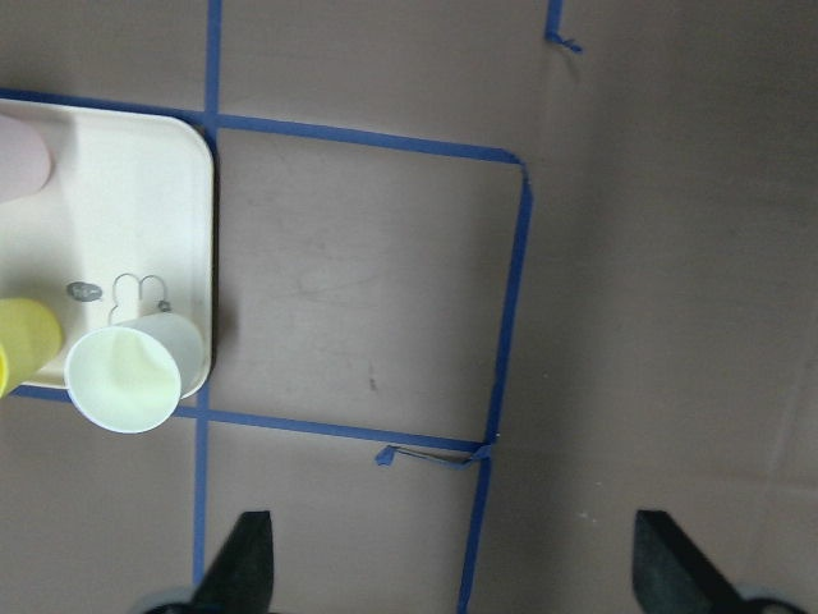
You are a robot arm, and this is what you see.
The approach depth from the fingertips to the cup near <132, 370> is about 309mm.
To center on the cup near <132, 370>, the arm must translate left.
